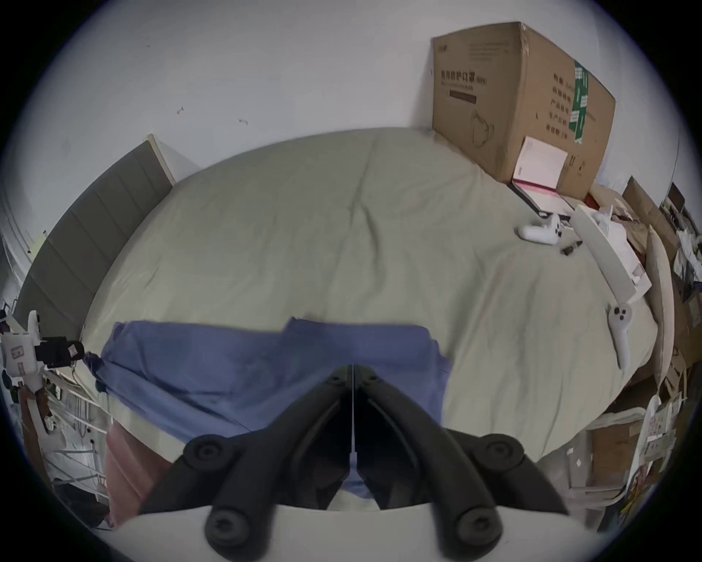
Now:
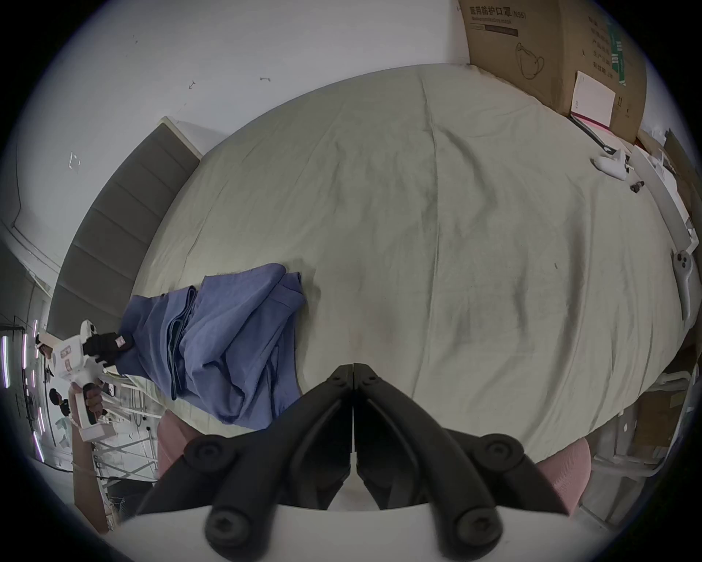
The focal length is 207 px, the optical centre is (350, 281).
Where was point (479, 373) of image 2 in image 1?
hidden
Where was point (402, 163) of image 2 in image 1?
[317, 242]
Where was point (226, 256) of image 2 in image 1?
[173, 300]
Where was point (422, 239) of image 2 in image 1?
[310, 315]
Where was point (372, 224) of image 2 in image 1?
[278, 297]
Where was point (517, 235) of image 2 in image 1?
[392, 316]
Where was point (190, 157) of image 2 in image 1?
[164, 181]
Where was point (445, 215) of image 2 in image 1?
[334, 296]
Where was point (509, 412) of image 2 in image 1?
hidden
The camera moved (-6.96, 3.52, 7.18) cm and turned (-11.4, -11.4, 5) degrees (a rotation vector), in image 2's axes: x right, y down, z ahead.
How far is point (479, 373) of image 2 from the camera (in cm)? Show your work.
In image 1: hidden, so can't triangulate
Depth ≈ 13.7 cm
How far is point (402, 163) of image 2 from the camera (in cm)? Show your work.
In image 1: (317, 242)
Lens distortion: too large to triangulate
Depth ≈ 25.5 cm
